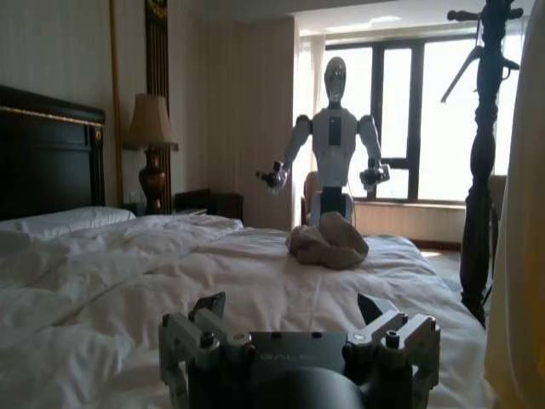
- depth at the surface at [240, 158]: 3.595 m.
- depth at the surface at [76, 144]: 1.841 m.
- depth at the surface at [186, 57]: 3.147 m.
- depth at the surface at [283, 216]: 3.438 m.
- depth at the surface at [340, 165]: 1.807 m.
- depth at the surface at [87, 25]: 1.923 m.
